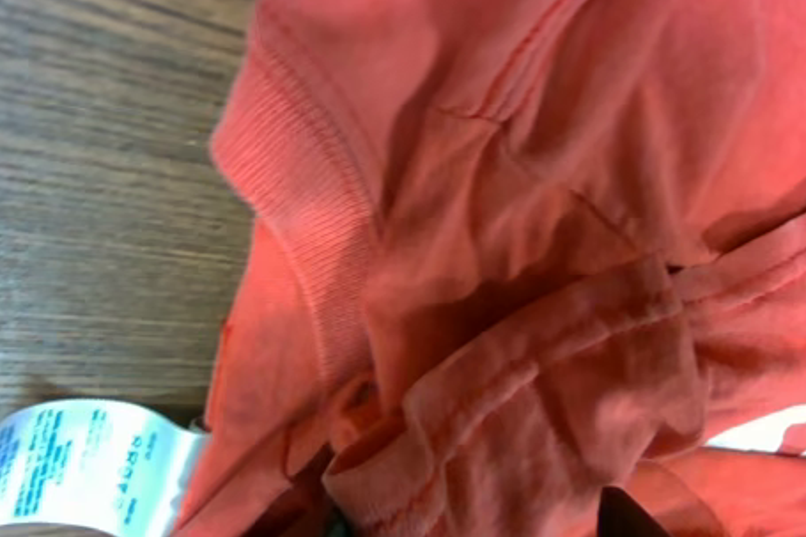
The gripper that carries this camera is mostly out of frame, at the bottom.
Centering the tool tip on the white tag at <85, 466> calls for a sideways translation of 8.1 cm to the left.
Right now, the red fabric at <626, 240> is 7.3 cm from the gripper tips.
The fingertips would draw even with the white tag at <85, 466> after a forward move of 2.0 cm.
